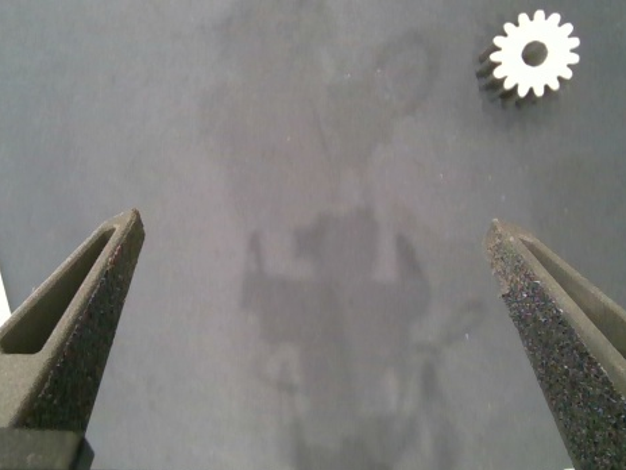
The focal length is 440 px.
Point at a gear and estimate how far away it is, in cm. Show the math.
Location: (528, 60)
Opposite edges: (501, 35), (559, 80)
Apparent span = sqrt((559 - 501)^2 + (80 - 35)^2) = 73 px
Actual span: about 4.4 cm
Distance from the camera = focal length * actual span / apparent span = 440 * 4.4 / 73 = 26.5 cm
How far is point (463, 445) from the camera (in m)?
0.321
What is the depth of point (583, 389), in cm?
8.2
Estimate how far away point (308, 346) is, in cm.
33.0
